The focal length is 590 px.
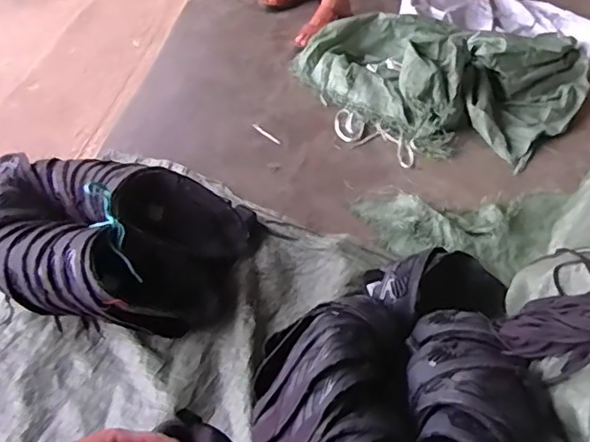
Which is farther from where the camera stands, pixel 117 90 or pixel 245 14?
pixel 245 14

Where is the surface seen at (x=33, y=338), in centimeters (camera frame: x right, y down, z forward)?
(-46.8, 21.0, 106.7)

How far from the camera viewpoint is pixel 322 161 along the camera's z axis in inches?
56.76

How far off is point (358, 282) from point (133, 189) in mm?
450

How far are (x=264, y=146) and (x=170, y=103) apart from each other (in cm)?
32.6

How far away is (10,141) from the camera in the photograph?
151.0 centimetres

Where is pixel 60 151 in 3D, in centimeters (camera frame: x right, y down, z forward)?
(-59.4, -17.7, 151.6)

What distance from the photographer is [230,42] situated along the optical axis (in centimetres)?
188.1

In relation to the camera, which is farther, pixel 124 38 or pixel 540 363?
pixel 124 38

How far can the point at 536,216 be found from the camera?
1284mm

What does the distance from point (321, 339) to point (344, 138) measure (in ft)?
2.43

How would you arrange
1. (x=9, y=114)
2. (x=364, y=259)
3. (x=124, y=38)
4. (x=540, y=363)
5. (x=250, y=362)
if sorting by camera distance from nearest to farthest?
(x=540, y=363), (x=250, y=362), (x=364, y=259), (x=9, y=114), (x=124, y=38)

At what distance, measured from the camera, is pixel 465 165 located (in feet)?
4.66

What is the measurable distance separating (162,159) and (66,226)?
1.563 ft

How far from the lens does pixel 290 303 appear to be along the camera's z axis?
112.0 centimetres

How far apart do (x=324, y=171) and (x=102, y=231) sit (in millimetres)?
582

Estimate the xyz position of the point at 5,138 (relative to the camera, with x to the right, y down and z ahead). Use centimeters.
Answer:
(-72.8, -20.7, 151.1)

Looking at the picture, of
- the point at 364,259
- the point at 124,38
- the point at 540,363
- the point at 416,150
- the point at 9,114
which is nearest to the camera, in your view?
the point at 540,363

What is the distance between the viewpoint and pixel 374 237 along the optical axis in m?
1.24

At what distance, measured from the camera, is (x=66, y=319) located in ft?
3.55

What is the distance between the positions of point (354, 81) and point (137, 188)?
0.76 meters

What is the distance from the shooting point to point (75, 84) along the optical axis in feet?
5.93

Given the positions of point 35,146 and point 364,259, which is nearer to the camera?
point 364,259
